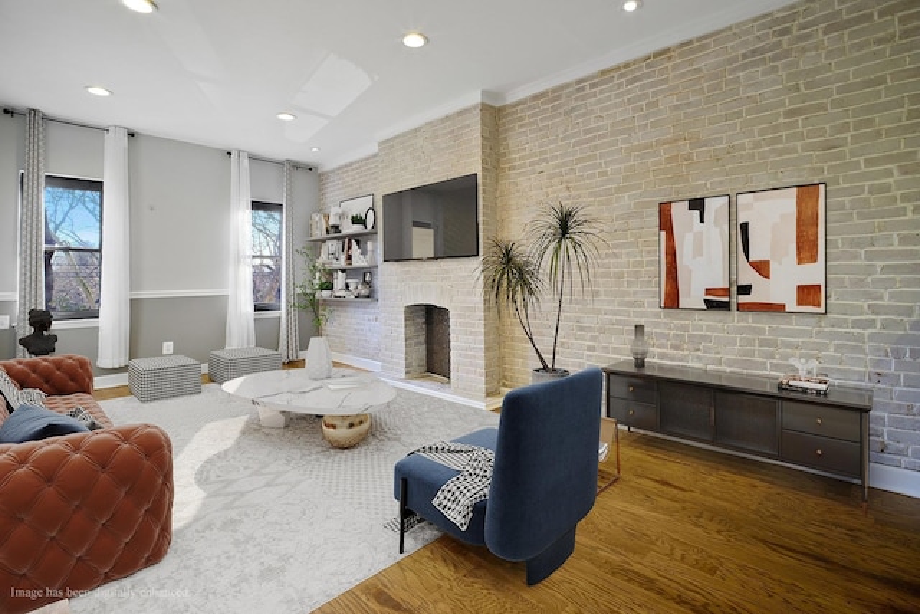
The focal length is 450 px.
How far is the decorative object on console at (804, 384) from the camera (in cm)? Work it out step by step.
Endpoints: (779, 380), (829, 388)
Real span: about 29.4 cm
Apparent span = sqrt((829 - 779)^2 + (388 - 380)^2) = 51 px
Depth = focal length * real span / apparent span = 450 * 29.4 / 51 = 259.4 cm
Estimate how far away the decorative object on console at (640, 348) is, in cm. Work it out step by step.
Endpoints: (642, 324), (637, 368)
Real span: about 33.3 cm
Apparent span = sqrt((642 - 637)^2 + (368 - 324)^2) = 44 px
Depth = focal length * real span / apparent span = 450 * 33.3 / 44 = 340.6 cm
